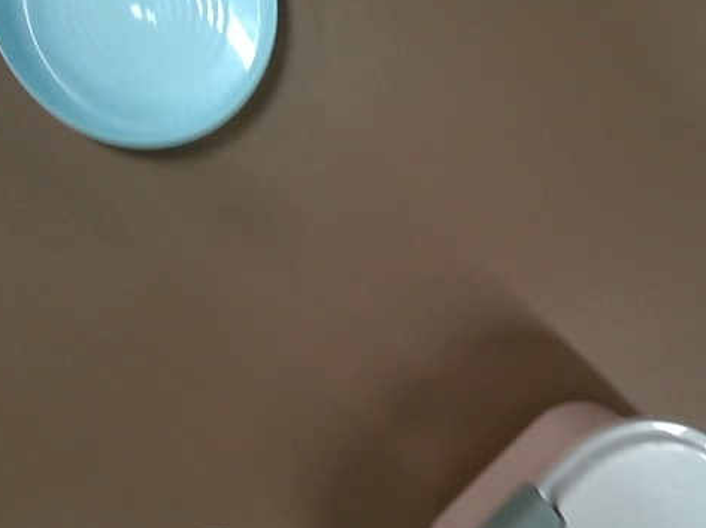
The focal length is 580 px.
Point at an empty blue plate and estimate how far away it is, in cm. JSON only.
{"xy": [136, 52], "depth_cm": 38.9}
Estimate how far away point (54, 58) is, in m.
0.39
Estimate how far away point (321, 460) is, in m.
0.46
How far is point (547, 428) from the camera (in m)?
0.42
